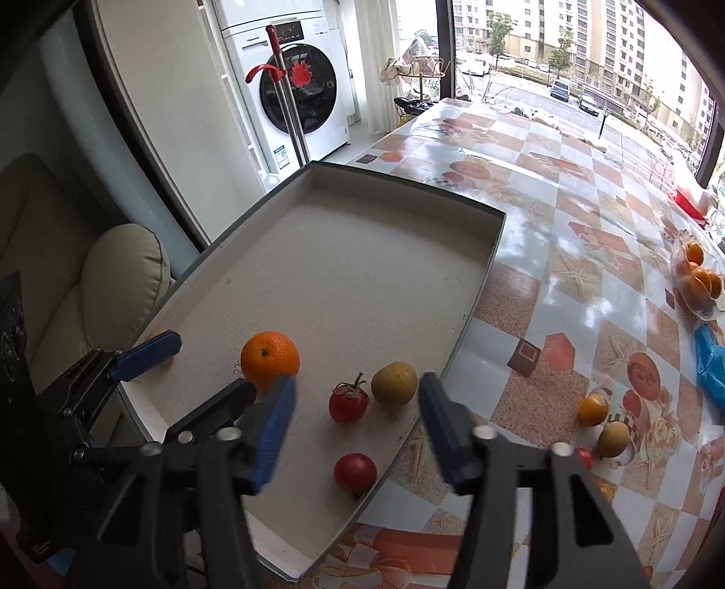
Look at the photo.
camera range to the tomato @ 348,399	15cm.
the tomato @ 348,399 - width	2cm.
viewer distance to the tray @ 368,267	22cm.
